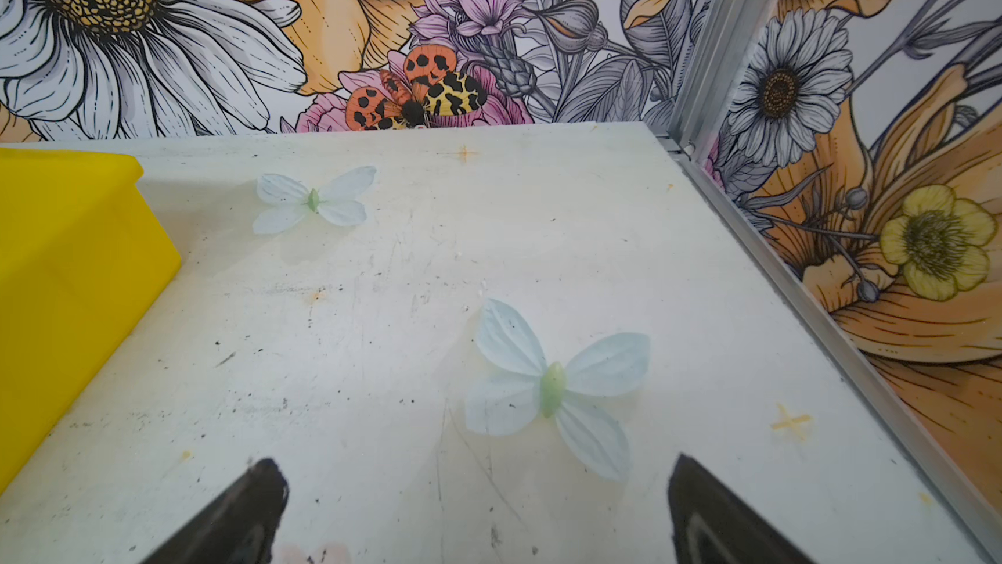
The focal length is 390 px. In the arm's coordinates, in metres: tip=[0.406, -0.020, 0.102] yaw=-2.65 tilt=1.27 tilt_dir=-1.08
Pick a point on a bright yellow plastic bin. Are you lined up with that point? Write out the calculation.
Bright yellow plastic bin: pixel (53, 259)
Where the gripper would land if lowered straight down: (473, 560)
Gap right in the picture ≈ -0.200 m
Gap up in the picture ≈ 0.101 m
Picture right, in the arm's axes = (cos(yaw), sin(yaw)) = (cos(-2.65), sin(-2.65)) = (-0.882, -0.472)
Picture up, in the arm's axes = (-sin(yaw), cos(yaw)) = (0.472, -0.882)
Move = gap right · picture right + gap up · picture up = -0.200 · (-0.882, -0.472) + 0.101 · (0.472, -0.882) = (0.224, 0.005) m
New position = tip + move = (0.406, -0.020) + (0.224, 0.005) = (0.630, -0.015) m
Length of the move = √(0.224² + 0.005²) = 0.224 m
Lined up (within 0.02 m)? 0.224 ≥ 0.02, so no
